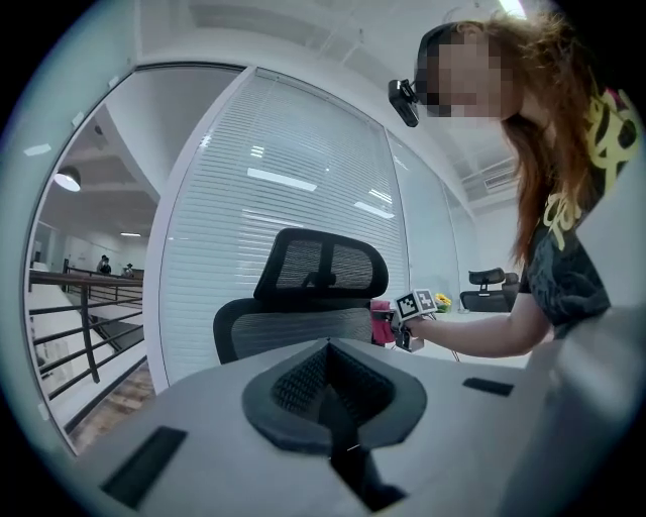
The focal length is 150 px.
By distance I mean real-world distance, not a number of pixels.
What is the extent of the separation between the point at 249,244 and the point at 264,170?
0.295 metres

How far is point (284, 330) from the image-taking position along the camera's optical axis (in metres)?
0.367

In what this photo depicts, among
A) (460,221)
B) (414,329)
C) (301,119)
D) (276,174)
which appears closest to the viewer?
(414,329)

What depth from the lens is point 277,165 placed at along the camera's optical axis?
525 millimetres

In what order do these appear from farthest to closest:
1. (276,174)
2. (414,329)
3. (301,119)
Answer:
1. (301,119)
2. (276,174)
3. (414,329)

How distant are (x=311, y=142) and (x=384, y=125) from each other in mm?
933

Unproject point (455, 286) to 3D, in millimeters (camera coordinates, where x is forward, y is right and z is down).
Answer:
(1263, 1327, 267)

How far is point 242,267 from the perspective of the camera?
1.370 ft

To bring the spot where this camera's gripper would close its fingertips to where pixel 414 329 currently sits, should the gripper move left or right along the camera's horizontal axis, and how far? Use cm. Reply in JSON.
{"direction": "right", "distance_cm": 22.7}

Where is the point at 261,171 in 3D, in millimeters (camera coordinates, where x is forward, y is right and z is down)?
(492, -234, -329)

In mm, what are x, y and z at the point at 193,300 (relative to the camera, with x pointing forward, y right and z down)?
(330, -358, 109)

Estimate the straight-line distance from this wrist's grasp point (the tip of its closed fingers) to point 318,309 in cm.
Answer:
33.4

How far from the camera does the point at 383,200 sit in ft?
2.659

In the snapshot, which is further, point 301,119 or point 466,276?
point 466,276

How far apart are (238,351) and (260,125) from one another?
83.5cm

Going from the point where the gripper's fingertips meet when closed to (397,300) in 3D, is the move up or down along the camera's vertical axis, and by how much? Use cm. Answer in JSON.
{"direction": "down", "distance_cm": 5.5}

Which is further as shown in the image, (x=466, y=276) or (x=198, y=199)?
(x=466, y=276)

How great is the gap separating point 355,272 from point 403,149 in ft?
4.656

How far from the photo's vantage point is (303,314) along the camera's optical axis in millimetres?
404

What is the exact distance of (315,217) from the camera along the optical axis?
1.884ft

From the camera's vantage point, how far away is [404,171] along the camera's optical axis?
1023mm

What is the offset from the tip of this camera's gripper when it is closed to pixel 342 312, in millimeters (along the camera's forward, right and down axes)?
(359, 47, 114)

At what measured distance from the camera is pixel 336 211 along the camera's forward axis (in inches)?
24.81

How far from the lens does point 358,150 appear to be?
797mm

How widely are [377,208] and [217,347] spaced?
85.8cm

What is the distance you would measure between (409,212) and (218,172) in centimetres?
106.0

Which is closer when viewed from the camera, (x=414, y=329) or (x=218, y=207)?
(x=414, y=329)
